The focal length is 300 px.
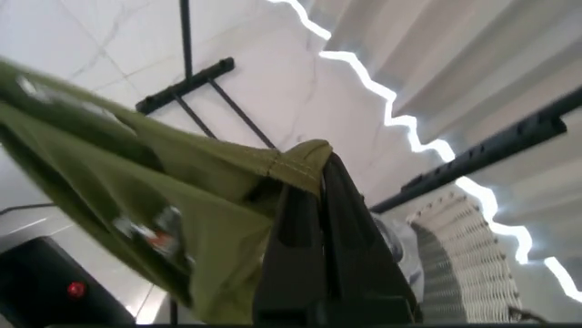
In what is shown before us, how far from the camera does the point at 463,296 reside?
0.697 m

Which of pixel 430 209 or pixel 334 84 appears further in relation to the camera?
pixel 334 84

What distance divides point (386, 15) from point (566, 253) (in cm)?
115.2

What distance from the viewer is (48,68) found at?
38.00 inches

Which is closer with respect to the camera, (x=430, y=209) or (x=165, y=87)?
(x=430, y=209)

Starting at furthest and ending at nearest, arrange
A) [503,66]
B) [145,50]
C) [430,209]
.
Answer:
[145,50]
[503,66]
[430,209]

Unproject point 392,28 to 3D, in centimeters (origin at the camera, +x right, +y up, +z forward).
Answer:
(40.2, 52.8, 113.6)

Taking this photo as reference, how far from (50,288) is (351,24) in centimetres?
127.1

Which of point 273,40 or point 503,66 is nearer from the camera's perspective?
point 503,66

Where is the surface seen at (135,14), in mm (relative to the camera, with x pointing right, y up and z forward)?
(-601, 588, 1137)

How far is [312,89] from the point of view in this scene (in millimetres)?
1235

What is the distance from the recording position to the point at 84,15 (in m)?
1.076

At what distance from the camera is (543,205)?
3.472ft

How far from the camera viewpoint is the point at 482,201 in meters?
1.237

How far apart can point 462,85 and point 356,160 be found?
1.507 ft

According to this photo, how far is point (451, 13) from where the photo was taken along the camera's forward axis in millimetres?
969

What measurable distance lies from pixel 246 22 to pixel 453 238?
114.3 centimetres

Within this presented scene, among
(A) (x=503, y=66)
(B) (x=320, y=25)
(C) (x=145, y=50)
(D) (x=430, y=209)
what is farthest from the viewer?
(B) (x=320, y=25)

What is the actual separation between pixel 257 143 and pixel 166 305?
1.989ft

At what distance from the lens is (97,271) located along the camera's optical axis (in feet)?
1.907

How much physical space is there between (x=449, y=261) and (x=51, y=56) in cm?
137.8

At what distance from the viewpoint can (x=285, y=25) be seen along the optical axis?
1339 mm

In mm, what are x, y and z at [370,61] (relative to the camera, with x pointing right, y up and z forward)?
(357, 451, 1284)
